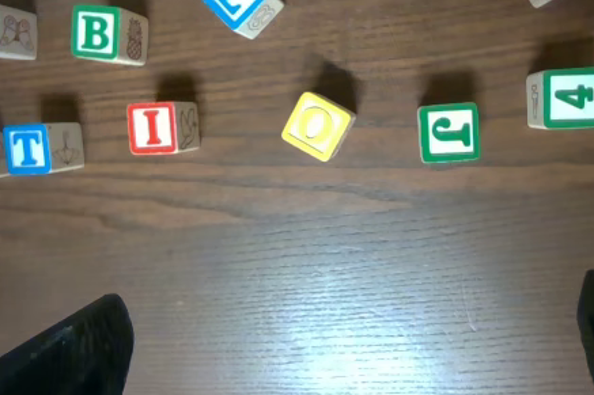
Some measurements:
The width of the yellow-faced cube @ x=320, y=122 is 31 mm.
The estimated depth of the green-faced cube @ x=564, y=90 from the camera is 222 mm.
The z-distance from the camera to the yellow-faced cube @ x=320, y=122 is 240 mm.
